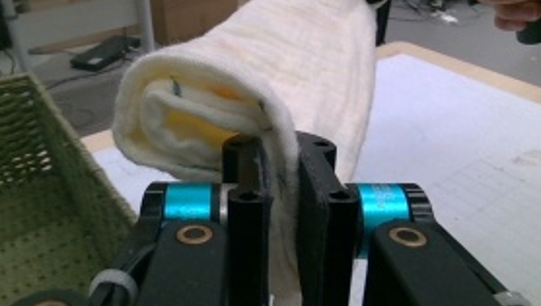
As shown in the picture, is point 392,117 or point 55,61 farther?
point 55,61

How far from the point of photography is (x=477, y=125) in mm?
565

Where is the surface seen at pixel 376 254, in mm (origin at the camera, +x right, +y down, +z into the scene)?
(17, 17, 72)

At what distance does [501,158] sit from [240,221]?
1.646 ft

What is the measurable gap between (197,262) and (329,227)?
0.091 feet

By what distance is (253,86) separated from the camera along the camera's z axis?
0.11 metres

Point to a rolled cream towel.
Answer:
(279, 69)

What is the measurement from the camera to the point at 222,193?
0.09m

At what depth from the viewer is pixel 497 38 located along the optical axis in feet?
9.05

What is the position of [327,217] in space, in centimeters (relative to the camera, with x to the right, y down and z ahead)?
(1.0, 1.2, 7.9)

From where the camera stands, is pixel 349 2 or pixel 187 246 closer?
pixel 187 246

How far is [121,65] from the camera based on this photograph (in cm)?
227.1

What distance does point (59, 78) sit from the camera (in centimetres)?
212.1

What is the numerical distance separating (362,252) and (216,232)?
0.03 metres

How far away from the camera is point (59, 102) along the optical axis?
1915 mm

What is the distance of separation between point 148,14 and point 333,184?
205.2cm

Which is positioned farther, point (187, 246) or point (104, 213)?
point (104, 213)

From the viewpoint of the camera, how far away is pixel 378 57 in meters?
0.76
